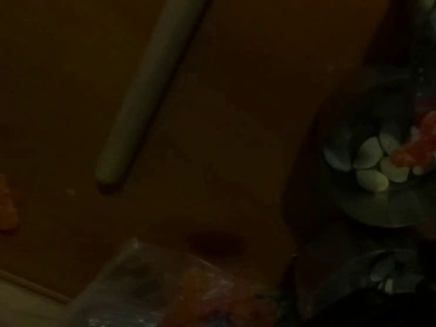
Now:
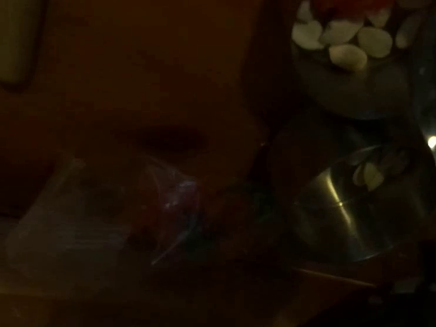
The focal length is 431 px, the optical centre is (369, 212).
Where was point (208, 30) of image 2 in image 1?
[261, 152]
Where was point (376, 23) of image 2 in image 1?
[395, 154]
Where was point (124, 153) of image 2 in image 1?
[177, 252]
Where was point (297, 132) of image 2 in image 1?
[323, 240]
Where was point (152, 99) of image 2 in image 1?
[208, 205]
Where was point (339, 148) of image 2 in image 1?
[358, 252]
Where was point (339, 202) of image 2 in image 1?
hidden
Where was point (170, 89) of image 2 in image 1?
[224, 198]
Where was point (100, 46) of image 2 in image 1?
[178, 161]
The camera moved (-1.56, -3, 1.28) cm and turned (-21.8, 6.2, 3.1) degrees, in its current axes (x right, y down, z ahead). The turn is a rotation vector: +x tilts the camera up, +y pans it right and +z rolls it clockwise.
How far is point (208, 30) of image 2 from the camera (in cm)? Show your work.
In image 1: (261, 152)
Lens distortion: small
Corrected for the turn = (261, 152) rotated by (21.8, -6.2, -3.1) degrees = (181, -31)
Shift in y = -31 − 30 = -61 px
Pixels from centre = -31 − 212 = -243 px
Depth = (focal length × move down − pixels from centre × move ahead) ÷ shift = (431 × (-3) − (-243) × 1.28) ÷ (-61) = (-1293 − (-311.04)) ÷ (-61) = -981.96 ÷ (-61) = 16.1 cm
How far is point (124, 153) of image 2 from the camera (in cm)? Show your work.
In image 1: (177, 252)
Lens distortion: small
Corrected for the turn = (177, 252) rotated by (21.8, -6.2, -3.1) degrees = (108, 95)
Shift in y = 95 − 153 = -58 px
Pixels from centre = 95 − 212 = -117 px
Depth = (focal length × move down − pixels from centre × move ahead) ÷ shift = (431 × (-3) − (-117) × 1.28) ÷ (-58) = (-1293 − (-149.76)) ÷ (-58) = -1143.24 ÷ (-58) = 19.7 cm
